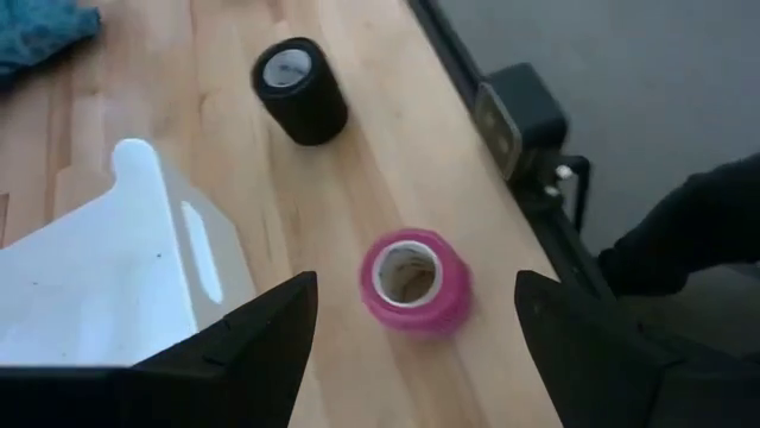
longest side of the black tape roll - 6.7 centimeters.
